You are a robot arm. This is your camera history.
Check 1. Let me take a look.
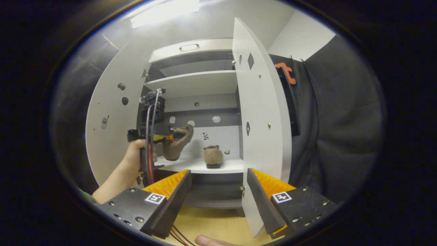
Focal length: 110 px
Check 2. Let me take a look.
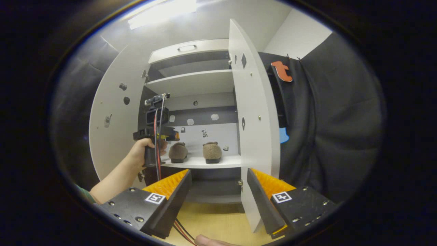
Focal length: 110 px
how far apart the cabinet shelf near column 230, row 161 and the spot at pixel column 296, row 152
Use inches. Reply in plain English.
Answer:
I get 26.6 inches.
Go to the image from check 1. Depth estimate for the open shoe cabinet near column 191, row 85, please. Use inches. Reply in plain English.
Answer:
22.0 inches, roughly.
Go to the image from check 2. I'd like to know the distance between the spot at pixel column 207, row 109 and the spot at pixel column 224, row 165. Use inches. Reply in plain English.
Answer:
Close to 17.8 inches.
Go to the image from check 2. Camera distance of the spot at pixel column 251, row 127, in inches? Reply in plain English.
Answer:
I'd say 9.5 inches.
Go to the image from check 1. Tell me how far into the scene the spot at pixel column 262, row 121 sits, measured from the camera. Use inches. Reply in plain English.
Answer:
Roughly 7.4 inches.
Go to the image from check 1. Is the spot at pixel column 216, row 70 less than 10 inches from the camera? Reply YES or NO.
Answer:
NO.
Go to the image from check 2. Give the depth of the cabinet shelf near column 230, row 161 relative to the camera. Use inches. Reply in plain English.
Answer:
The camera is 17.5 inches from the cabinet shelf near column 230, row 161.
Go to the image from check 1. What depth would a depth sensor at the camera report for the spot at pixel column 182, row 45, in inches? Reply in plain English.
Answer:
Roughly 18.0 inches from the viewpoint.
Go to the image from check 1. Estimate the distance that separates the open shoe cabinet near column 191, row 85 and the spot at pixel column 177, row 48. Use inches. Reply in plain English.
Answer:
They're about 11.7 inches apart.
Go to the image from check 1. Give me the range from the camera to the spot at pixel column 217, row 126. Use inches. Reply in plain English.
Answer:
That's 26.6 inches.
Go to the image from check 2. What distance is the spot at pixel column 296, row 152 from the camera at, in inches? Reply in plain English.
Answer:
It's about 28.8 inches away.
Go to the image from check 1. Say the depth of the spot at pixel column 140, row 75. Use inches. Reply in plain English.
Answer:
Roughly 15.4 inches from the viewpoint.
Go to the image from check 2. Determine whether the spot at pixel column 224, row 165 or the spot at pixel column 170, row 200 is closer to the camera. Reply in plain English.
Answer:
The spot at pixel column 170, row 200 is in front.
